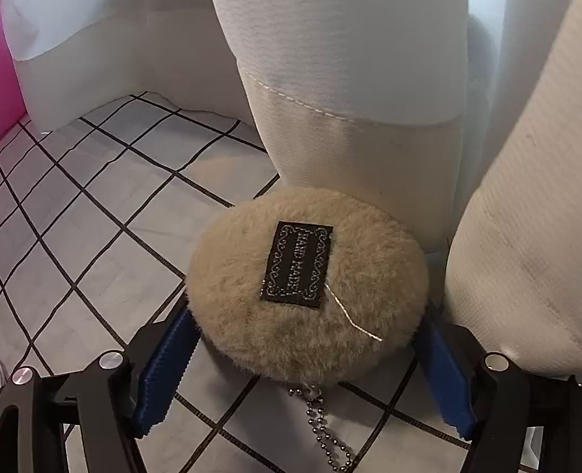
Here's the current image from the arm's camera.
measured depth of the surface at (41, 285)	11.6 centimetres
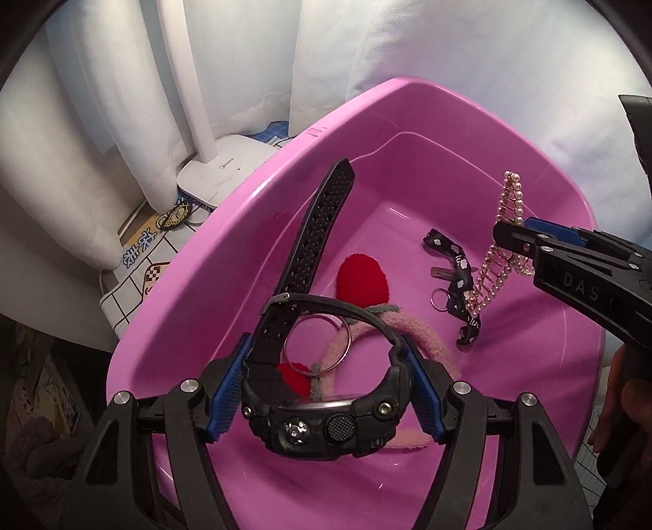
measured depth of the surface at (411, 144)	23.9 centimetres
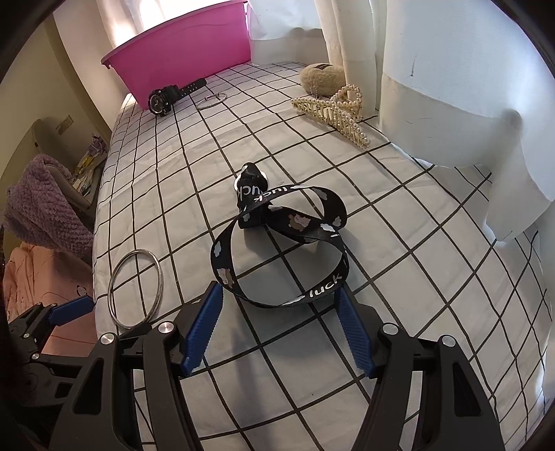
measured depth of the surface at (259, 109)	23.9 centimetres
